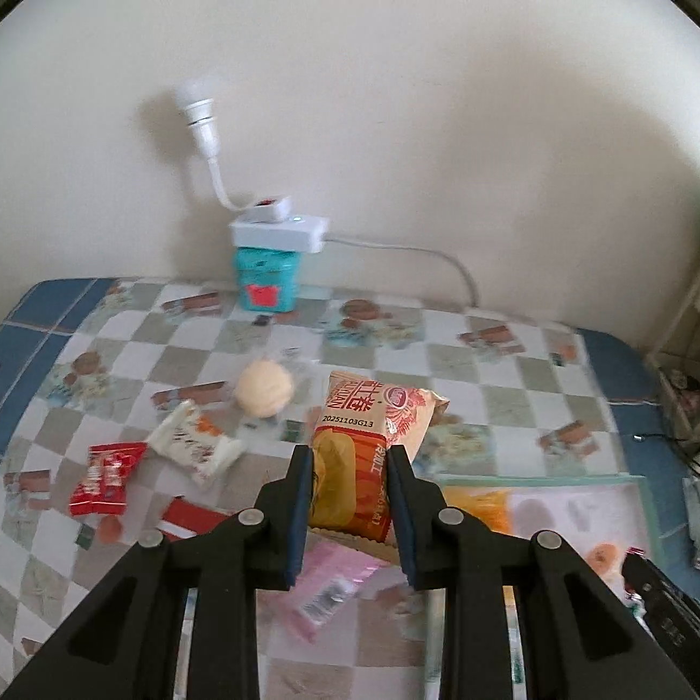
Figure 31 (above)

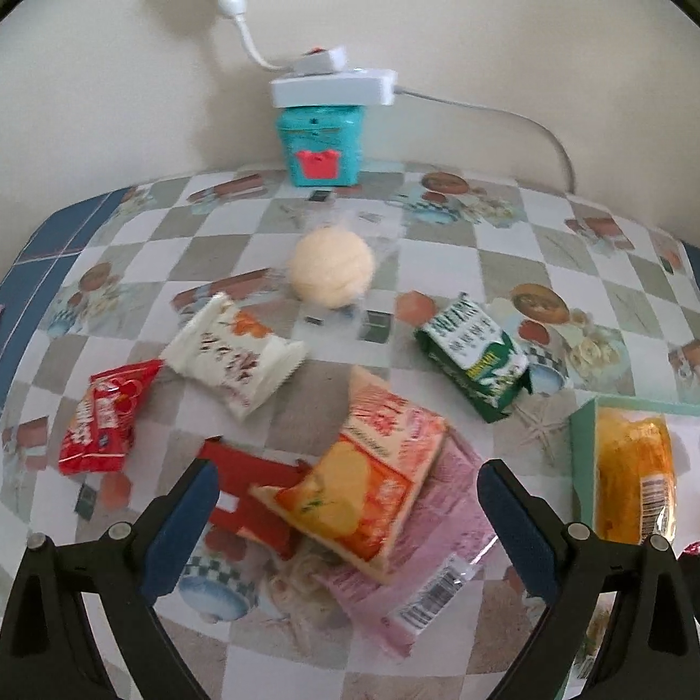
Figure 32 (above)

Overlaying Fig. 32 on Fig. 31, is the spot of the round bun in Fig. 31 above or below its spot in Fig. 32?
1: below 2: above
1
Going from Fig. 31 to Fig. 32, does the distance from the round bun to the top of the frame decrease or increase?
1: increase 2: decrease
2
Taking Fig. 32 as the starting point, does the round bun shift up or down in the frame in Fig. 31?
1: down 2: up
1
